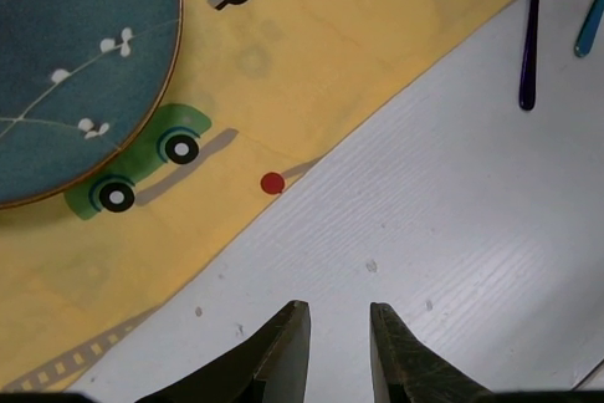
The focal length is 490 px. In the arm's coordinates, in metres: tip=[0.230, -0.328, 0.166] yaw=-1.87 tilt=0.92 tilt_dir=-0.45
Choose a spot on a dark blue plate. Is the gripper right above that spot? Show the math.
Dark blue plate: at (68, 36)
Spot straight below the gripper: (299, 288)
Error right in the picture ≈ -0.124 m
Error up in the picture ≈ 0.138 m
Picture right, in the arm's axes = (cos(yaw), sin(yaw)) = (cos(-1.87), sin(-1.87)) = (-0.295, -0.956)
Picture up, in the arm's axes = (-sin(yaw), cos(yaw)) = (0.956, -0.295)
Move = error right × picture right + error up × picture up = -0.124 × (-0.295, -0.956) + 0.138 × (0.956, -0.295) = (0.169, 0.078) m
Goal = tip + move = (0.230, -0.328) + (0.169, 0.078) = (0.399, -0.250) m
Distance to move = √(0.169² + 0.078²) = 0.186 m
Lined up (within 0.02 m)? 0.186 ≥ 0.02, so no
